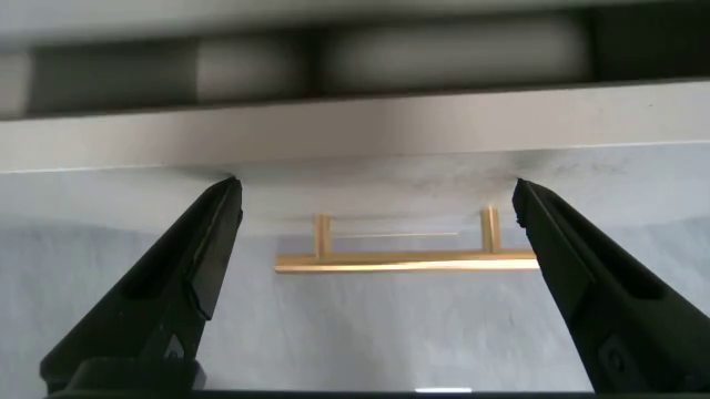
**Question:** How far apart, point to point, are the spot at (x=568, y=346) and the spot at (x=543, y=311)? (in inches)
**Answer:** 2.5 inches

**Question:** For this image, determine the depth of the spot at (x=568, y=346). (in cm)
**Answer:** 57.2 centimetres

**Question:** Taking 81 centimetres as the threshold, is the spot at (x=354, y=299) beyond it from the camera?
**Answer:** No

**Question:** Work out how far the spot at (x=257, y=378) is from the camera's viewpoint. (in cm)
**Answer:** 63.0 centimetres

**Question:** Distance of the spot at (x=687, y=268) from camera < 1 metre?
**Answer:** Yes

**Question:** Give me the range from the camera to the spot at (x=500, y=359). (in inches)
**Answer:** 22.9 inches

